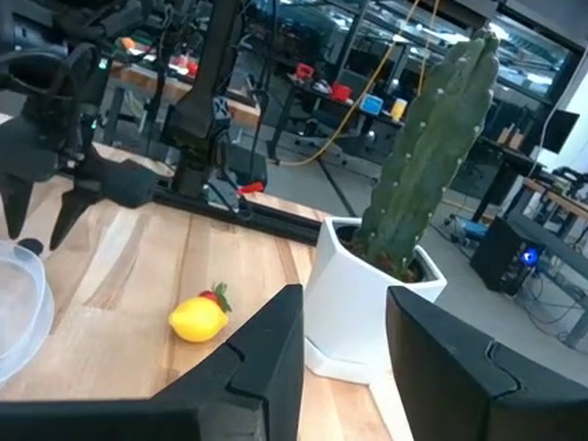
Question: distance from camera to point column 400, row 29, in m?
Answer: approximately 4.38 metres

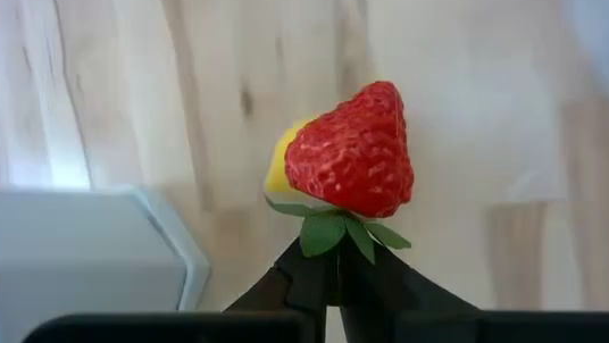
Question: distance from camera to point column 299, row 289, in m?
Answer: approximately 0.07 metres

